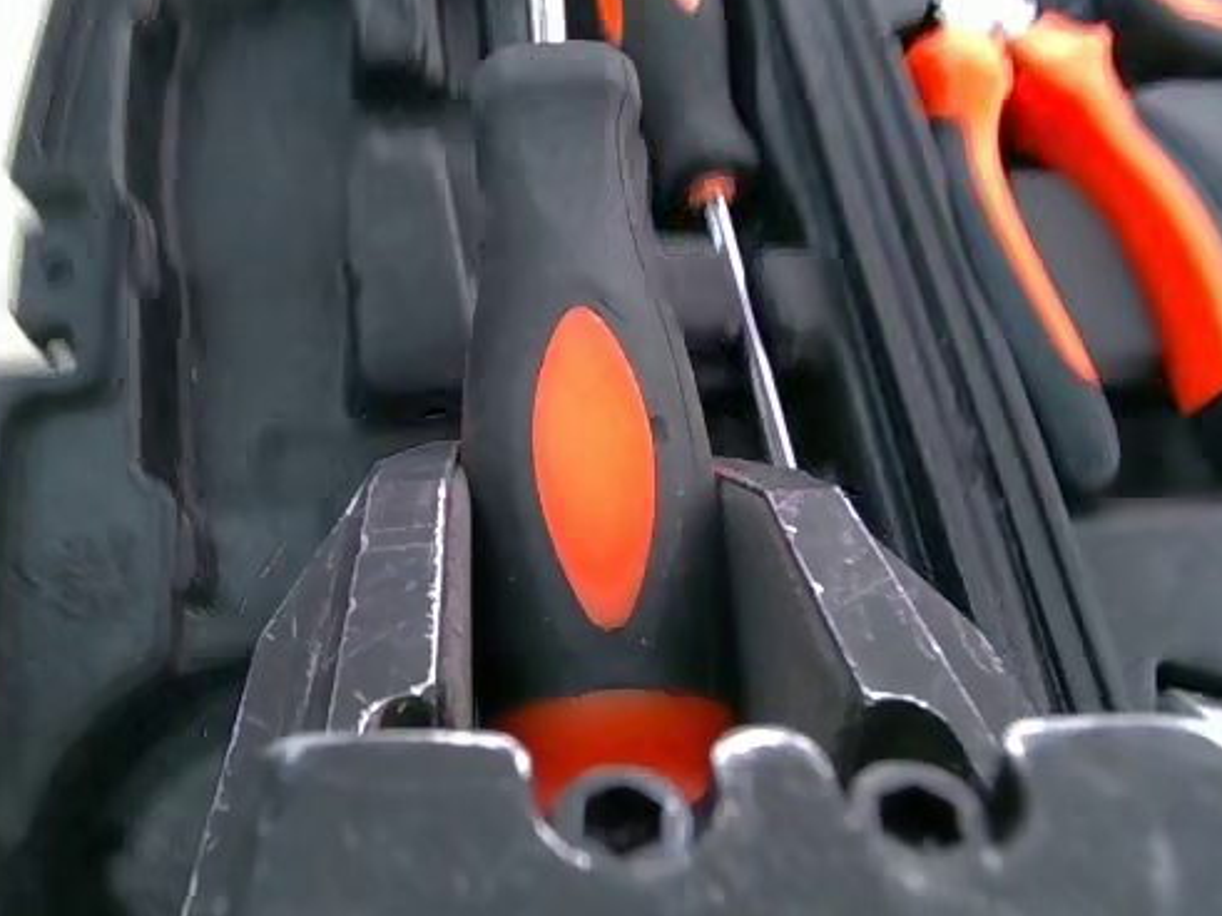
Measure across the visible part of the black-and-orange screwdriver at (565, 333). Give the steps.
Physical size ≈ 1.9 cm
Opposite edges: (473, 340), (674, 326)
Apparent size = √((674 − 473)² + (340 − 326)²) = 201 px
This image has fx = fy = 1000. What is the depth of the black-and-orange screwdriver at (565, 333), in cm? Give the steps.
Depth = focal length × physical size / apparent size = 1000 × 1.9 / 201 = 9.5 cm
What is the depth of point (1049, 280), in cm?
18.1
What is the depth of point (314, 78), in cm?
20.5
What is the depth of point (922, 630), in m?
0.065
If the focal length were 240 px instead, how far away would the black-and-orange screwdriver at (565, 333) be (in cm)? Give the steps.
Depth = focal length × physical size / apparent size = 240 × 1.9 / 201 = 2.3 cm
